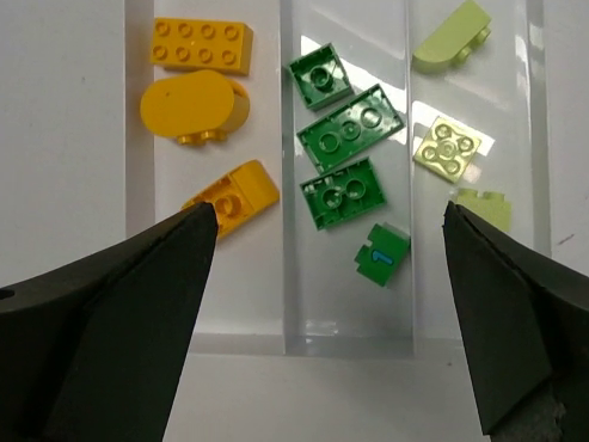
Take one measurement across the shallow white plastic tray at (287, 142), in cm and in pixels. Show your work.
True size ≈ 28.0 cm
Edges: (125, 148), (546, 134)
Size in the image = √((546 − 125)² + (148 − 134)²) = 421 px
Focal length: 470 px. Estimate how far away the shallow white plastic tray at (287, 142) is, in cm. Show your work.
Distance from the camera = focal length × true size ÷ size in the image = 470 × 28.0 ÷ 421 = 31.3 cm
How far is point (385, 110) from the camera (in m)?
0.310
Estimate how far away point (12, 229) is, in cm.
34.5
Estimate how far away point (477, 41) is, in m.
0.288
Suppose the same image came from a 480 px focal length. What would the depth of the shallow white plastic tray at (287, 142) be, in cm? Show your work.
Distance from the camera = focal length × true size ÷ size in the image = 480 × 28.0 ÷ 421 = 31.9 cm
